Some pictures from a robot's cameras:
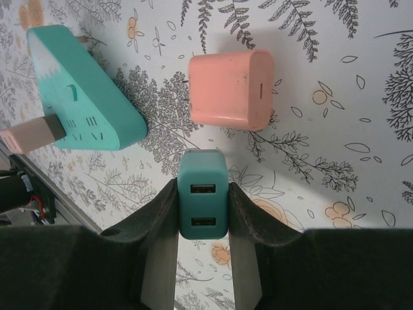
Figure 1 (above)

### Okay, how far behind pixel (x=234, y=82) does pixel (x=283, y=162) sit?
0.9 in

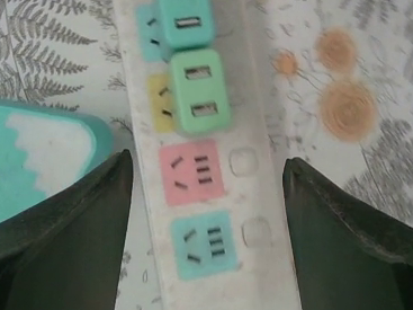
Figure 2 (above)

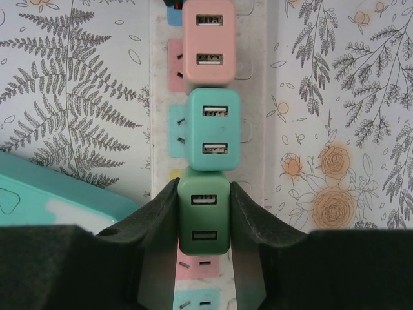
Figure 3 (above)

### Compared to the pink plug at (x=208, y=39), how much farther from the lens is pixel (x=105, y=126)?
2.7 in

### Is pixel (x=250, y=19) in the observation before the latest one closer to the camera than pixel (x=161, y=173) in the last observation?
no

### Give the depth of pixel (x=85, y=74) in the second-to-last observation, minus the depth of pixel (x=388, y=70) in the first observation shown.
6.6 in

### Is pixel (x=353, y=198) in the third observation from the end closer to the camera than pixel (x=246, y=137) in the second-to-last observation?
yes

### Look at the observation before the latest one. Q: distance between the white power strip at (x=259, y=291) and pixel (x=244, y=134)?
3.6 in

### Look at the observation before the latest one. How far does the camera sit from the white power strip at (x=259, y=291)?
10.4 in

